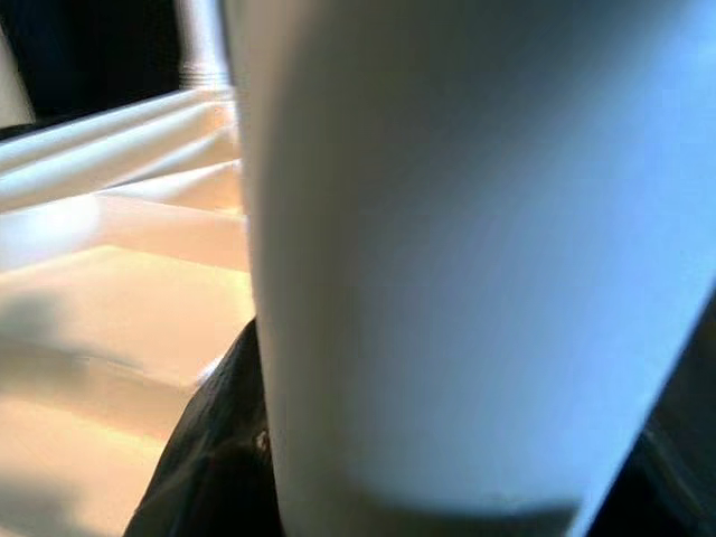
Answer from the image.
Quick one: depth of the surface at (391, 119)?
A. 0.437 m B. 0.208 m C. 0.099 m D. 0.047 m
D
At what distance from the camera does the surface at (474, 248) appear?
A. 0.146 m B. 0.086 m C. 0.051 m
C
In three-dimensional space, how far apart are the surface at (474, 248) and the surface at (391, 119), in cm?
1.7 cm.
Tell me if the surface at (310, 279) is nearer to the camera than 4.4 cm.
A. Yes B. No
B
